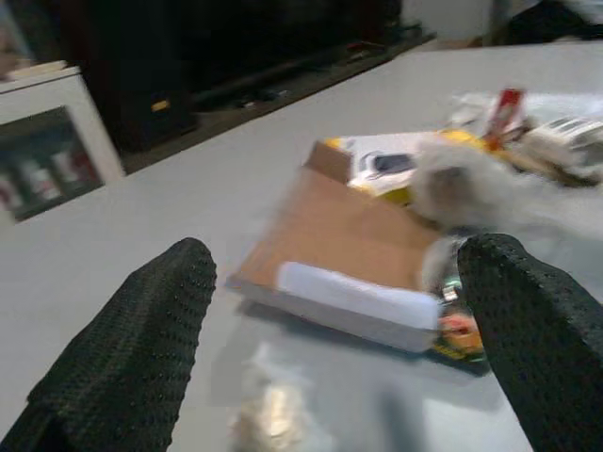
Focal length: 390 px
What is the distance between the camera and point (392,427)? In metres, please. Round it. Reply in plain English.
The depth of point (392,427) is 0.21 metres.
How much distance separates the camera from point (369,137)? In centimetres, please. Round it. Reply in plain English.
Point (369,137) is at a depth of 41 centimetres.
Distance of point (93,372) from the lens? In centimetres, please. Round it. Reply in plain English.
The camera sees point (93,372) at a depth of 6 centimetres.
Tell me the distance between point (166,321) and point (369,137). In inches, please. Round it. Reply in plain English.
The vector from point (166,321) to point (369,137) has a length of 15 inches.
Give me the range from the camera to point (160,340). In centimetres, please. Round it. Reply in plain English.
The camera is separated from point (160,340) by 7 centimetres.
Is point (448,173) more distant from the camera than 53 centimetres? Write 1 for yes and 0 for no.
0
